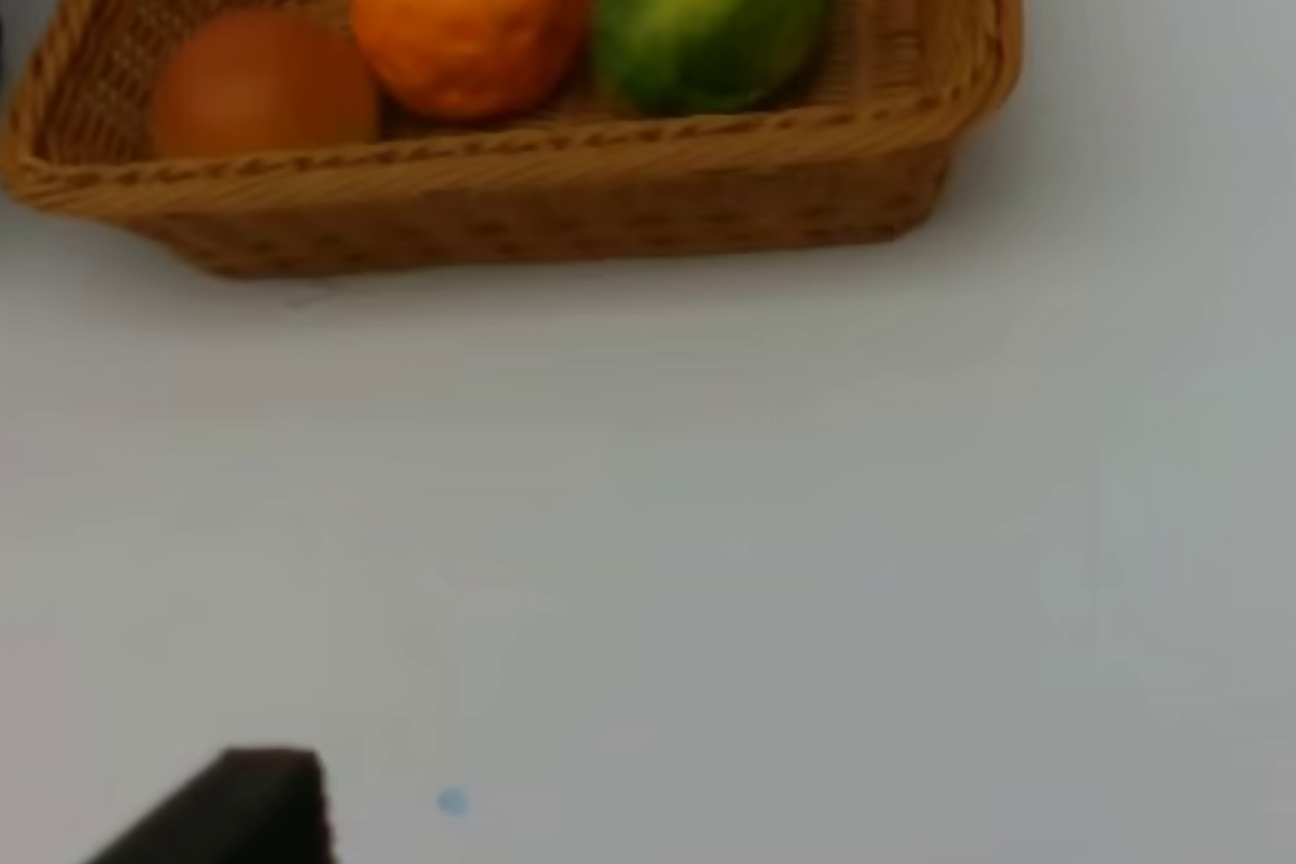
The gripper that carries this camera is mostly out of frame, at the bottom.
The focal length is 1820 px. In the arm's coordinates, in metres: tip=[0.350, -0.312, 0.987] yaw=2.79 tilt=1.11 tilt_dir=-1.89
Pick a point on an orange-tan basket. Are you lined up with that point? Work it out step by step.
Orange-tan basket: at (515, 197)
Spot straight below the gripper: below the picture
Gap right in the picture ≈ -0.111 m
Gap up in the picture ≈ 0.316 m
Picture right, in the arm's axes = (cos(yaw), sin(yaw)) = (cos(2.79), sin(2.79)) = (-0.939, 0.344)
Picture up, in the arm's axes = (-sin(yaw), cos(yaw)) = (-0.344, -0.939)
Move = gap right × picture right + gap up × picture up = -0.111 × (-0.939, 0.344) + 0.316 × (-0.344, -0.939) = (-0.004, -0.335) m
Goal = tip + move = (0.350, -0.312) + (-0.004, -0.335) = (0.346, -0.647) m
Length of the move = √((-0.004)² + (-0.335)²) = 0.335 m
Lined up (within 0.02 m)? 0.335 ≥ 0.02, so no
